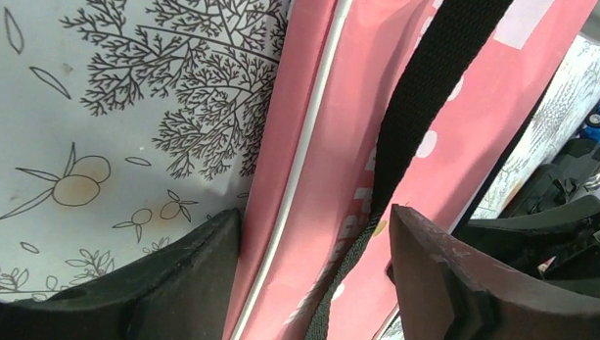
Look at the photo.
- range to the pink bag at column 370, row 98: 0.13 m
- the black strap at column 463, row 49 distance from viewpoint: 0.13 m
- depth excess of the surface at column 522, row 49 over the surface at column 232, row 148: 0.03 m
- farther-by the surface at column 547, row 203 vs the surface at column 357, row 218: 0.40 m
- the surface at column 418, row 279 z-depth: 0.11 m
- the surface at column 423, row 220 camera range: 0.12 m
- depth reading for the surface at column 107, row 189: 0.11 m
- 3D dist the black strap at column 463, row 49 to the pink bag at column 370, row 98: 0.03 m
